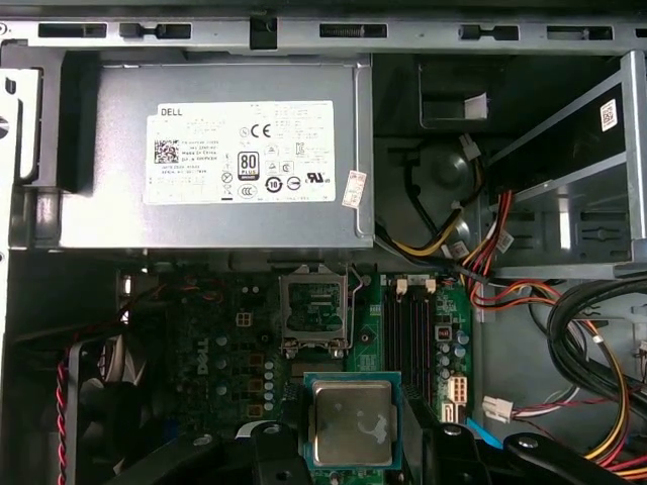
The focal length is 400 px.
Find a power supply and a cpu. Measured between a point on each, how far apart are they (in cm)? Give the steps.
Power supply: at (202, 153), depth ≈ 16.5 cm
Cpu: at (352, 421), depth ≈ 15.2 cm
Gap in the image plane ≈ 12.2 cm
Depth gap = 16.5 − 15.2 = 1.3 cm
Distance = √(gap in the image plane² + depth gap²) = √(12.2² + 1.3²) = 12.3 cm
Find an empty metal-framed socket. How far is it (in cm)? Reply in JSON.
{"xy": [312, 308], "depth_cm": 29.8}
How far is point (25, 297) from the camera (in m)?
0.16
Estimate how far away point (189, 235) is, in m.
0.16
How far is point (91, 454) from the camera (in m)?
0.18
